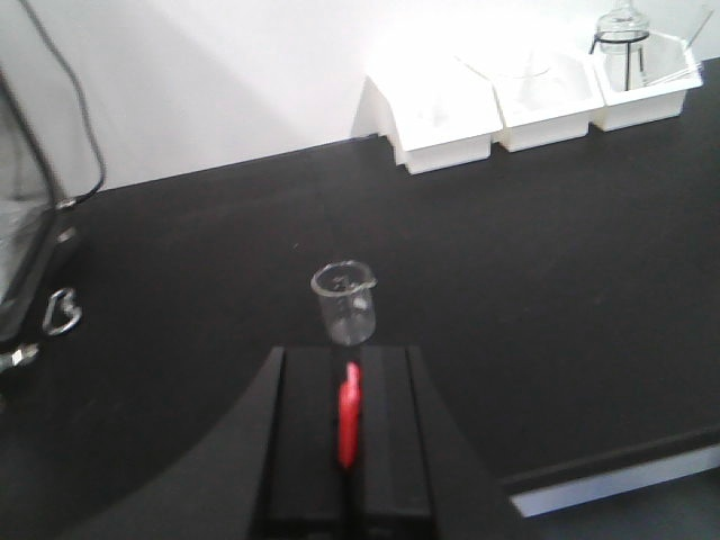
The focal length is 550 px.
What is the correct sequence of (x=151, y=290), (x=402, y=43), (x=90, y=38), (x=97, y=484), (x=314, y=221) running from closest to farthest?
(x=97, y=484) → (x=151, y=290) → (x=314, y=221) → (x=90, y=38) → (x=402, y=43)

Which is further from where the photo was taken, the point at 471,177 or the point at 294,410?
the point at 471,177

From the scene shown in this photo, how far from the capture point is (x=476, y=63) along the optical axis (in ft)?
3.295

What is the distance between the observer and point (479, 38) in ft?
3.282

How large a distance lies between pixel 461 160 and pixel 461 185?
0.071 m

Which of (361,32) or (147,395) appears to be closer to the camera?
(147,395)

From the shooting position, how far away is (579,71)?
869 mm

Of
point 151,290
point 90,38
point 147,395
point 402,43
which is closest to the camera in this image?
point 147,395

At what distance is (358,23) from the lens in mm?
947

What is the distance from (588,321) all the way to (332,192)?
440mm

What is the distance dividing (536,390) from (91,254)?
2.126 ft

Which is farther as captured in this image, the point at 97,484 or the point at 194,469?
the point at 97,484

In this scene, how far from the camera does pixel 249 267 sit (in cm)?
73.1

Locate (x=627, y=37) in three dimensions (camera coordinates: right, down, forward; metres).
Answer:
(0.431, -0.319, 0.864)

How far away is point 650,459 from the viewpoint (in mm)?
424

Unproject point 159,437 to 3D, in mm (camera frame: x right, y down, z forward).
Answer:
(-174, 178, 514)

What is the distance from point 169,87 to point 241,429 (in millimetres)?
951

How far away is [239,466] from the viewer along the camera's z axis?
7.9 centimetres

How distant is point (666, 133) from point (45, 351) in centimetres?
91.5

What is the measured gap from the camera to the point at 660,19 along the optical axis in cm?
104.4

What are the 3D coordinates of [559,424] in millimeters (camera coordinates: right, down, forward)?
(174, 149, 459)

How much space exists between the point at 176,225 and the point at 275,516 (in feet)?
2.719

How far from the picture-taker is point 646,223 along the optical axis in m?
0.675
